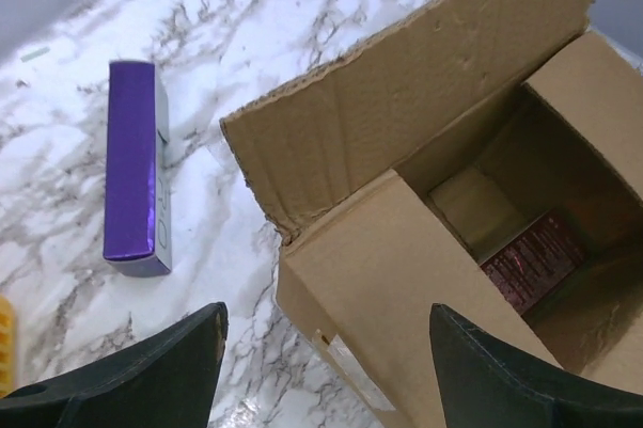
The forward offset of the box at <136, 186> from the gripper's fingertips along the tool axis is 18 cm.
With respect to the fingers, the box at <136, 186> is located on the left.
